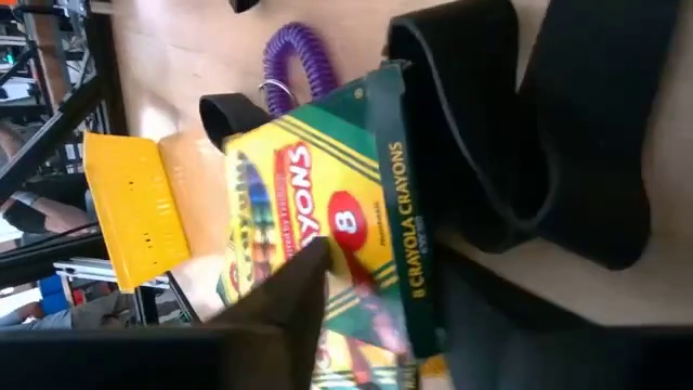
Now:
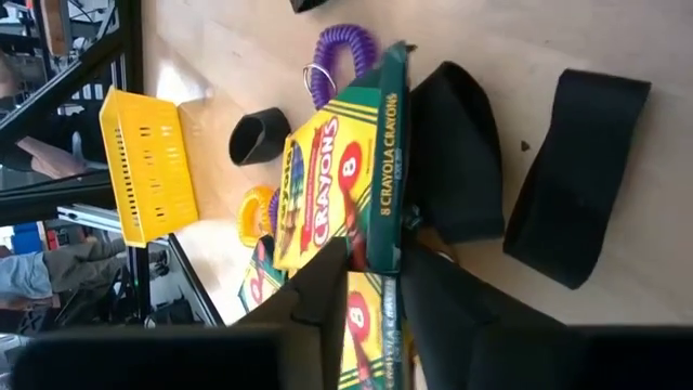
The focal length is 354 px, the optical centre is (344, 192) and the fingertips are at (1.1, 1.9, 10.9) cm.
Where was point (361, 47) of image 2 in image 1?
[307, 51]
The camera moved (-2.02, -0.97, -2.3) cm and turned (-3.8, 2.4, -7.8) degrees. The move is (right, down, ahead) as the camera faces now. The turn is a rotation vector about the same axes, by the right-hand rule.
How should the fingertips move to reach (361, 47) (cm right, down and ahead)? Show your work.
In image 1: (307, 51)
Lens distortion: small
Corrected for the turn = (307, 51) rotated by (3.8, -2.4, 7.8) degrees = (312, 17)
Parallax in x = 312 - 361 = -49 px
Pixels from centre = 312 - 344 = -32 px
Depth = (focal length × move right - pixels from centre × move ahead) / parallax = (354 × (-2.02) - (-32) × (-2.3)) / (-49) = (-715.08 - 73.6) / (-49) = -788.68 / (-49) = 16.1 cm
Right of the camera = (x - centre x) × depth / focal length = (361 - 344) × 16.1 / 354 = 0.8 cm
Down from the camera = (y - centre y) × depth / focal length = (47 - 192) × 16.1 / 354 = -6.6 cm
Offset = (right, down, depth) - fingertips = (0.8, -6.6, 16.1) - (1.1, 1.9, 10.9) = (-0.3, -8.5, 5.2) cm
Between the fingers? no
